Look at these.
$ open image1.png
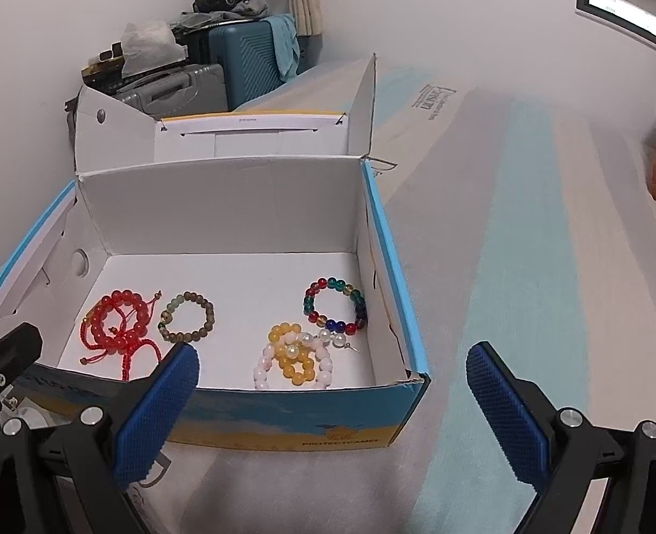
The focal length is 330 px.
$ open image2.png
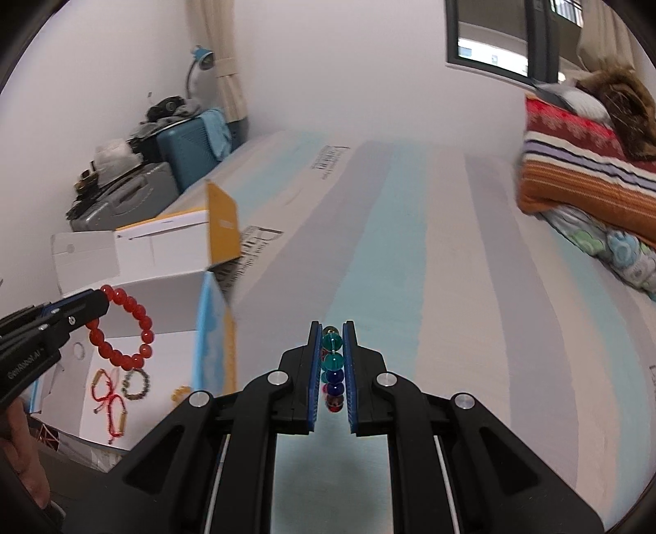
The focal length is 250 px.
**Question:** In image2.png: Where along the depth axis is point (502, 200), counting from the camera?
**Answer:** It's roughly 0.685m from the lens.

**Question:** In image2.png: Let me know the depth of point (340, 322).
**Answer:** Looks like 0.381m.

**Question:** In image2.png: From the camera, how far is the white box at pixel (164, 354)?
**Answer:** Depth: 0.324m.

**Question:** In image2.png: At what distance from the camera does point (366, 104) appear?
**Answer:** Depth: 0.934m.

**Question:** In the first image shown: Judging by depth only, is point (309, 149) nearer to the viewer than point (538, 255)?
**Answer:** no

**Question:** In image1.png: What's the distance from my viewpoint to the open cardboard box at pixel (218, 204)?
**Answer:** 0.334m.

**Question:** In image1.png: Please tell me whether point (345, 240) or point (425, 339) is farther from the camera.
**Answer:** Point (345, 240) is the farther one.

